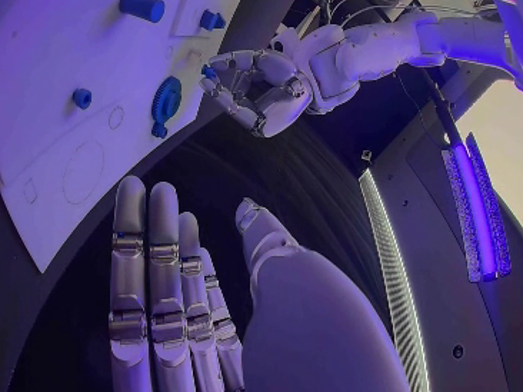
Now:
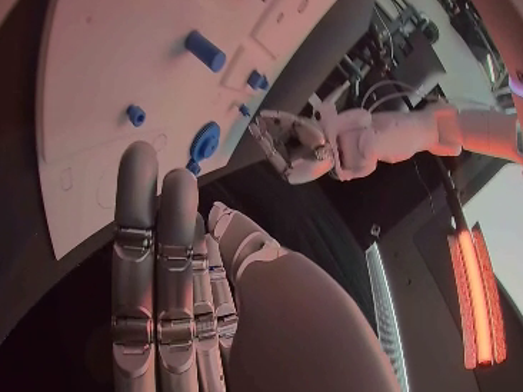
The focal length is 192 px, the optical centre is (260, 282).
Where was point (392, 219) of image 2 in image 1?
[382, 141]
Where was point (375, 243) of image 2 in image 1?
[367, 169]
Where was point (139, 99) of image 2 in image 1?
[82, 81]
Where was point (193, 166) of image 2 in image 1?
[159, 129]
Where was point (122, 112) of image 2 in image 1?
[68, 101]
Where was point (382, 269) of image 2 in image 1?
[377, 194]
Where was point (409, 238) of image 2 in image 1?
[401, 158]
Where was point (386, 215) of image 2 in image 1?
[376, 137]
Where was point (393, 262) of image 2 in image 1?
[388, 185]
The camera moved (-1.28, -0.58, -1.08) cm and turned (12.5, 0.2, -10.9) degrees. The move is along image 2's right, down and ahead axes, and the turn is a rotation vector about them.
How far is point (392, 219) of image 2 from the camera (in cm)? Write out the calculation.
Same point in image 1: (382, 141)
Lens distortion: too large to triangulate
Depth ≈ 266.1 cm
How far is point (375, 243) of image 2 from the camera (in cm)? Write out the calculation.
Same point in image 1: (367, 169)
Lens distortion: too large to triangulate
Depth ≈ 294.5 cm
